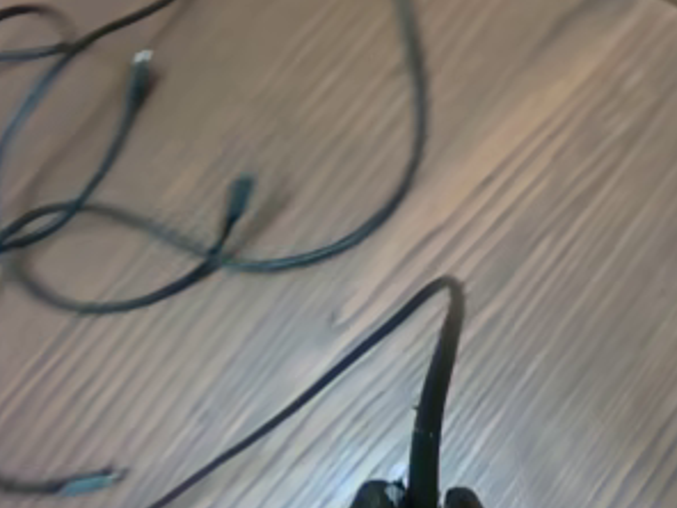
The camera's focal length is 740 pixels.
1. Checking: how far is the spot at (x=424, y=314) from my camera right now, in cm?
About 38.3 cm.
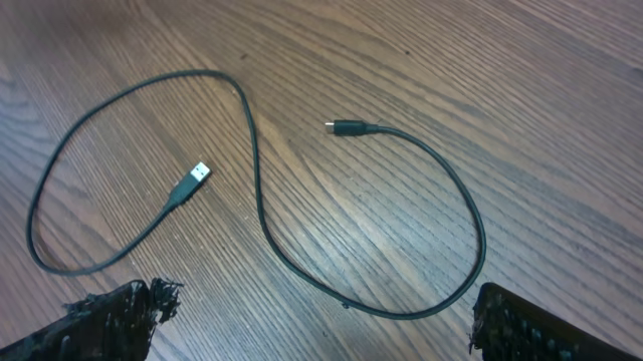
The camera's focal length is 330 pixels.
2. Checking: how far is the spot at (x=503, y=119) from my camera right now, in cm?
About 24.3 cm.
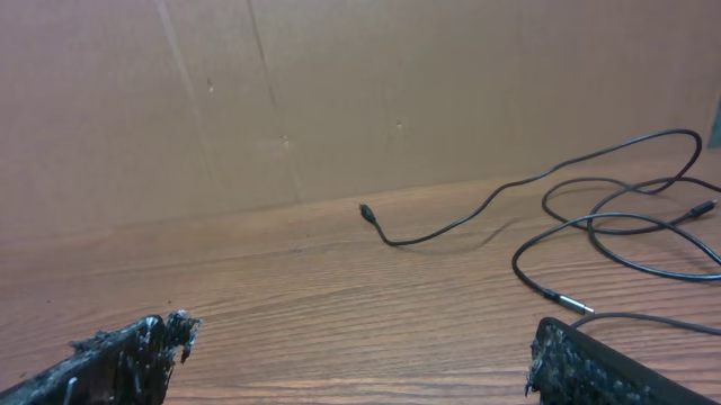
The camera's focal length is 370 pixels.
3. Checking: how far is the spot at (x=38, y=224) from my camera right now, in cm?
About 73.4 cm.
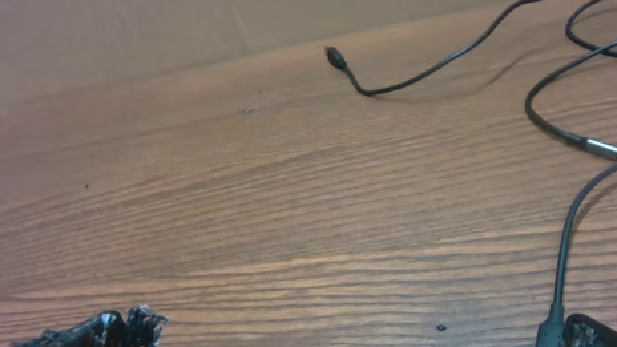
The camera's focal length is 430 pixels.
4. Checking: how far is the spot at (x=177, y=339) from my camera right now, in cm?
About 26.8 cm.
